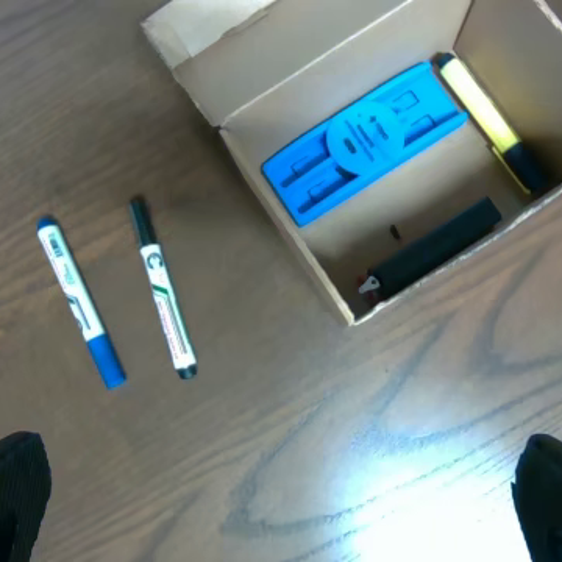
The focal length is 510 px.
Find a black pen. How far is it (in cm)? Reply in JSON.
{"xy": [164, 294], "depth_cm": 36.7}
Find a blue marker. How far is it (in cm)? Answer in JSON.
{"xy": [49, 233], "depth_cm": 38.0}
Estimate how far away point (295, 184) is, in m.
0.36
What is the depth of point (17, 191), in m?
0.40
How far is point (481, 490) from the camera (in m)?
0.35
